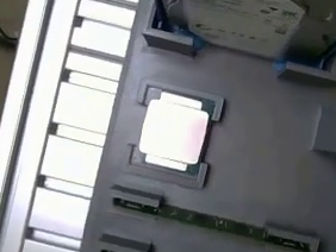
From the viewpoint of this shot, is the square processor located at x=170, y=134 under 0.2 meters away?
no
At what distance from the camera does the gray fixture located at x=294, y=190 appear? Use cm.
about 32.3 centimeters
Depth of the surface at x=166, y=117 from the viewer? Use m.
about 0.319 meters
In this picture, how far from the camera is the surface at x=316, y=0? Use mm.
about 203 millimeters
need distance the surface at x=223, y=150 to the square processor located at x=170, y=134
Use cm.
about 4.0 centimeters
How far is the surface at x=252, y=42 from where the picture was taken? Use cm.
about 29.3 centimeters
